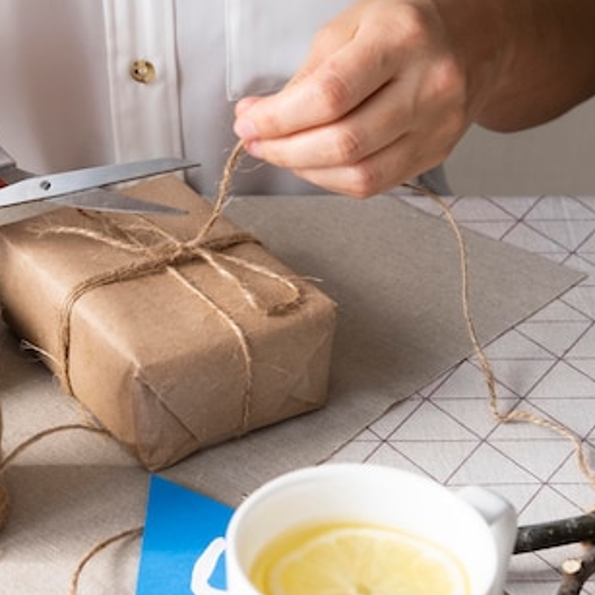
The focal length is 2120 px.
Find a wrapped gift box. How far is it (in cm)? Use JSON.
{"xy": [167, 320], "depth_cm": 106.2}
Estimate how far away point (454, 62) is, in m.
1.063
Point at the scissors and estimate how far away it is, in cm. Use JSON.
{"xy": [10, 183], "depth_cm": 113.2}
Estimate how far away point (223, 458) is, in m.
1.076
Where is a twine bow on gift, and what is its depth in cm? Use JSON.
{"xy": [169, 262], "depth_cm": 110.4}
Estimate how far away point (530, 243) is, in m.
1.234
